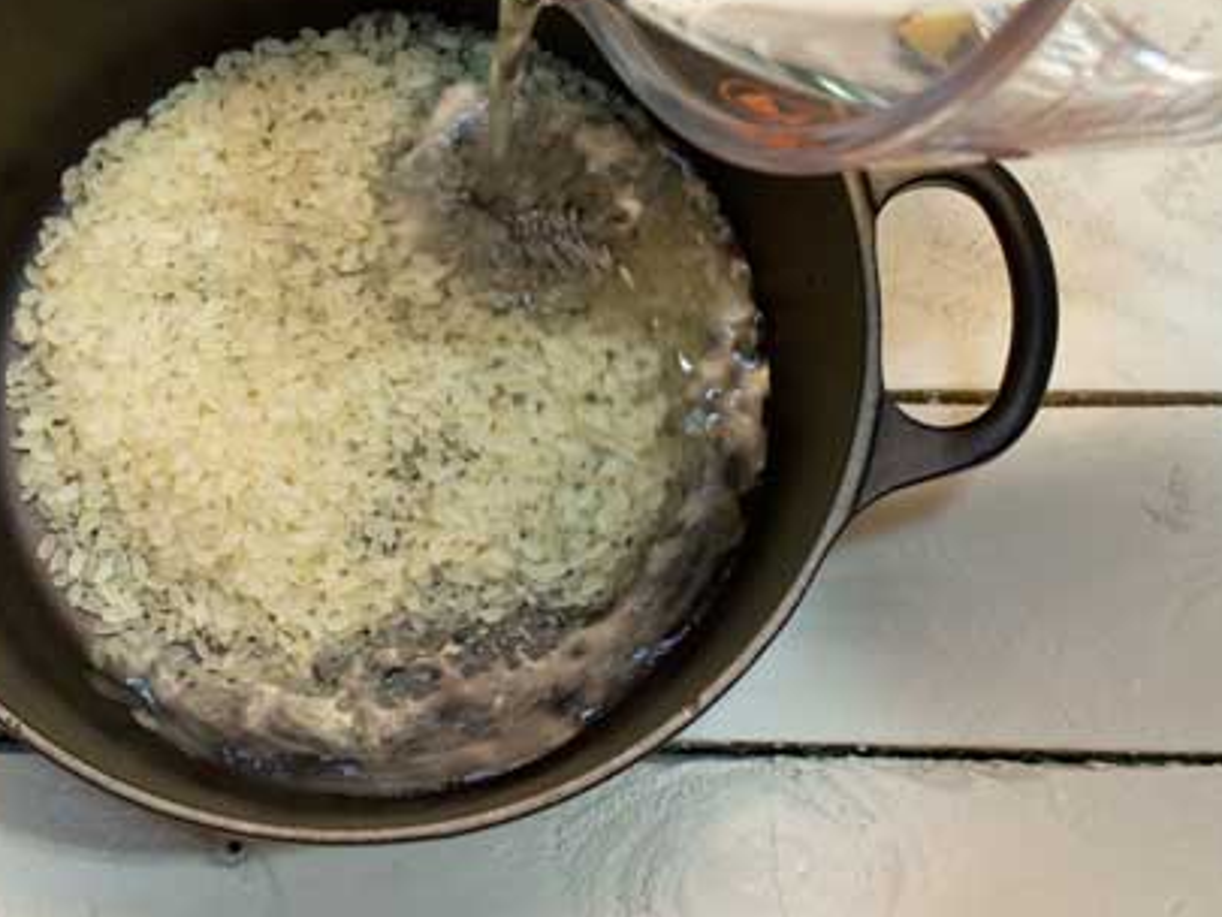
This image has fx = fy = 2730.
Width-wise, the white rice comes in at 188mm.
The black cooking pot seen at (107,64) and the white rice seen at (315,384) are 103mm apart.
